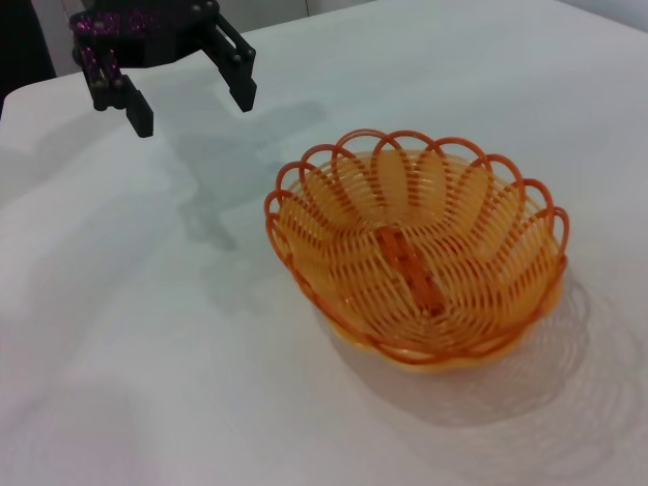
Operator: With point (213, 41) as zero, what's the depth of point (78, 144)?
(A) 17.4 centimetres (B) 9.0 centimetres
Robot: A
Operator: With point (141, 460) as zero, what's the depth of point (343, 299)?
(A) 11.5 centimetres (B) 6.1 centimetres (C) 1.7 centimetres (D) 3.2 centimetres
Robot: B
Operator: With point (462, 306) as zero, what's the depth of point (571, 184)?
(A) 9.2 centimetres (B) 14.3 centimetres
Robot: A
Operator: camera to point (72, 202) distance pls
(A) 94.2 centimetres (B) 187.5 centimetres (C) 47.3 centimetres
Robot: C
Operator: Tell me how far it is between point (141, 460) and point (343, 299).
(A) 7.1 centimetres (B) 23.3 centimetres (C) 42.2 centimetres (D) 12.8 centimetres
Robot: D
